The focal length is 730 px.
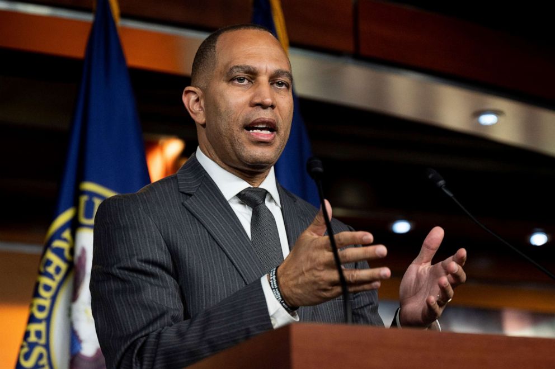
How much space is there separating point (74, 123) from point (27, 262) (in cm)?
219

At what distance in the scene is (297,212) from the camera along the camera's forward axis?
2035 millimetres

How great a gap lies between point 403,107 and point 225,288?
10.6 feet

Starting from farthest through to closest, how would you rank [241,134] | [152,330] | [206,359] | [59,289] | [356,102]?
[356,102] → [59,289] → [241,134] → [152,330] → [206,359]

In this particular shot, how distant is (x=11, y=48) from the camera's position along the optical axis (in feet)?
12.0

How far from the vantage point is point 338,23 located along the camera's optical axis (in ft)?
14.0

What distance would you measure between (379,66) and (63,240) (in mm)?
2179

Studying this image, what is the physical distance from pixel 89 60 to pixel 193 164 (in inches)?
62.7

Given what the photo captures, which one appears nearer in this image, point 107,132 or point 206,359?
point 206,359

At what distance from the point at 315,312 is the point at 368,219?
4.41 metres

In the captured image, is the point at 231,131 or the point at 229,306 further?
the point at 231,131

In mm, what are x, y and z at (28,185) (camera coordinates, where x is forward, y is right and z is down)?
(5141, -1762, 10)

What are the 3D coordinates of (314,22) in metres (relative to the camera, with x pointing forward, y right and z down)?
(4.18, 0.21, -0.93)

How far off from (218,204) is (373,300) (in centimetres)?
51

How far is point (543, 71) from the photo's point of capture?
4867mm

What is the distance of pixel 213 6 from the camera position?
3.93 m

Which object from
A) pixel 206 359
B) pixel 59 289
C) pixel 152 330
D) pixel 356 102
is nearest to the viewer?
pixel 206 359

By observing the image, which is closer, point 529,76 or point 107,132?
point 107,132

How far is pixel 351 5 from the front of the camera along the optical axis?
4.33 metres

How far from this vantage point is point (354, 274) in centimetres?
131

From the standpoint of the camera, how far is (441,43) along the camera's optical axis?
4.45m

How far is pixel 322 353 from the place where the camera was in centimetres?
105

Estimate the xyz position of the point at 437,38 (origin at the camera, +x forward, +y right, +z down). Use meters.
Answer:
(4.45, 0.98, -0.90)
